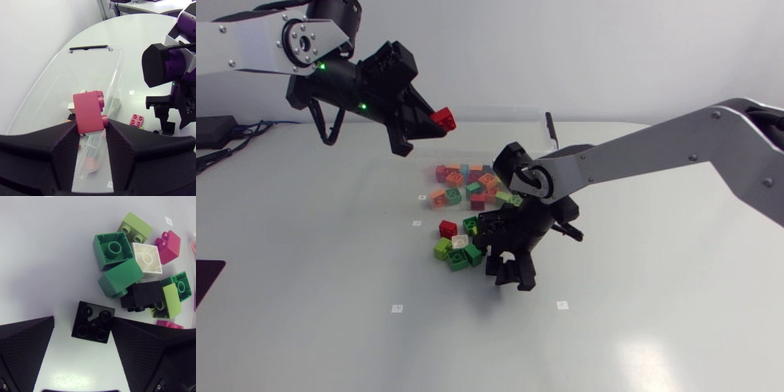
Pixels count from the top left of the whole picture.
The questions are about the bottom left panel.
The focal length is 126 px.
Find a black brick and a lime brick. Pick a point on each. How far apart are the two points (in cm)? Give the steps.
Black brick: at (93, 322), depth ~ 9.8 cm
Lime brick: at (136, 227), depth ~ 10.8 cm
Gap in the image plane ~ 9.9 cm
Depth gap = 10.8 - 9.8 = 1.0 cm
Total distance = sqrt(gap in the image plane**2 + depth gap**2) = sqrt(9.9**2 + 1.0**2) = 10.0 cm
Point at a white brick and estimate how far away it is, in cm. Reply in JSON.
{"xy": [146, 256], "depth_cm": 11.4}
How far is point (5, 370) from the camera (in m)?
0.041
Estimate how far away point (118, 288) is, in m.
0.095
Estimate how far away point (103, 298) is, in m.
0.124
